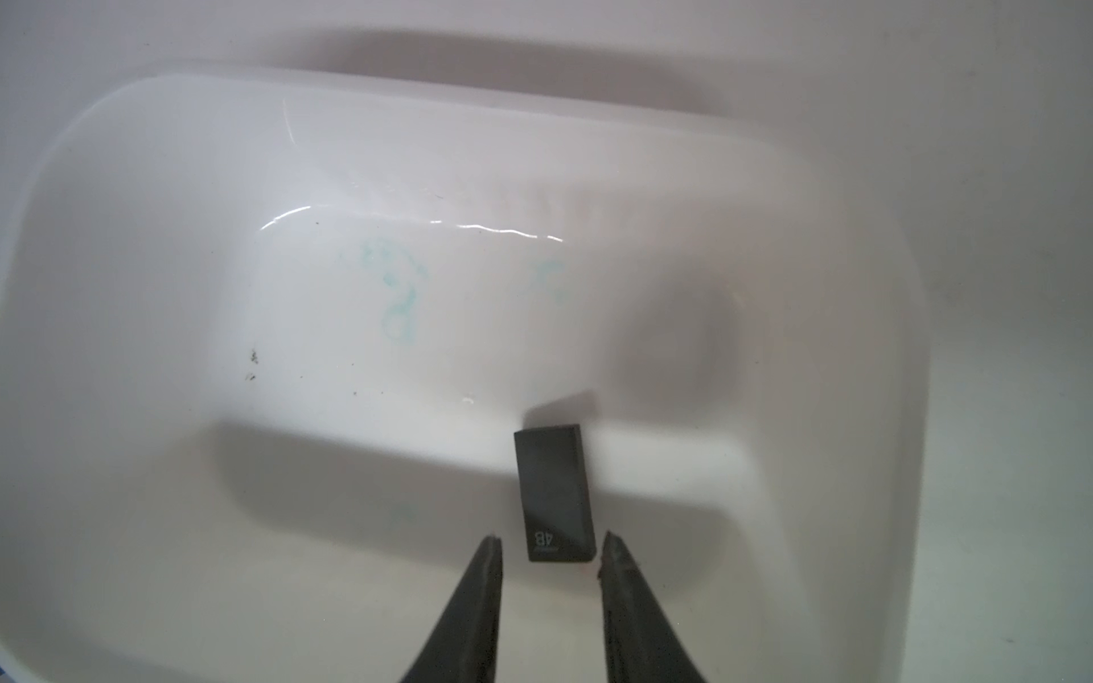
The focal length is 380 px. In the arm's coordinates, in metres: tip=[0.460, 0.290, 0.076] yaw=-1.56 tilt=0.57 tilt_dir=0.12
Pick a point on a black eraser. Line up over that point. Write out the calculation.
Black eraser: pixel (548, 447)
Spot straight below the gripper: (559, 499)
Error right in the image ≈ -0.004 m
Error up in the image ≈ 0.017 m
Image right, in the arm's axes = (cos(yaw), sin(yaw)) = (cos(-1.56), sin(-1.56)) = (0.011, -1.000)
Image up, in the arm's axes = (-sin(yaw), cos(yaw)) = (1.000, 0.011)
Move = error right × image right + error up × image up = -0.004 × (0.011, -1.000) + 0.017 × (1.000, 0.011) = (0.017, 0.004) m
New position = tip + move = (0.460, 0.290) + (0.017, 0.004) = (0.477, 0.294) m
Distance to move = √(0.017² + 0.004²) = 0.017 m
Lined up before the move (within 0.02 m)? 0.017 < 0.02, so yes
